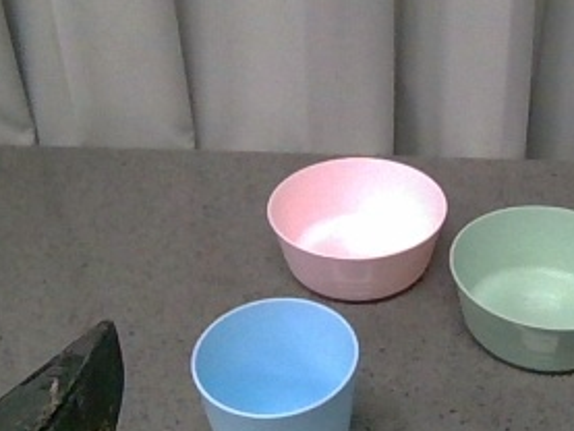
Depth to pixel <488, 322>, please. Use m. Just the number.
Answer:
0.471
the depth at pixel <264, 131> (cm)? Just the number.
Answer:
71.9
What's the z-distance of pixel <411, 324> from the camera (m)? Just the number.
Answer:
0.524
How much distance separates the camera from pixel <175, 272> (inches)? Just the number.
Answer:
23.0
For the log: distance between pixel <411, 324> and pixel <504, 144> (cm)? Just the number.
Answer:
23.4
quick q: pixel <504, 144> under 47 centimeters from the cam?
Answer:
No.
